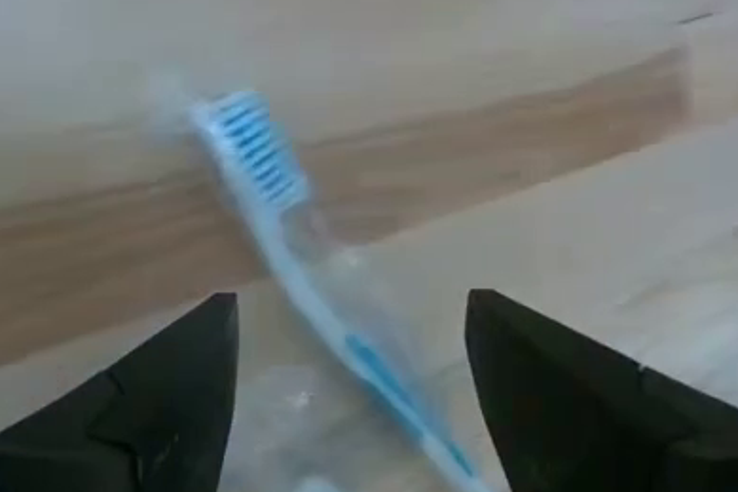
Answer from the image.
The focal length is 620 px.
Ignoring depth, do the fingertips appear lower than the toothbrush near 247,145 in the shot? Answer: Yes
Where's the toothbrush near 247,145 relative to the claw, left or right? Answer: Left
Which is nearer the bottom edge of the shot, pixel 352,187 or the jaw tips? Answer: The jaw tips
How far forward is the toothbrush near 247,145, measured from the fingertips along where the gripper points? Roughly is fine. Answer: 0.03 meters
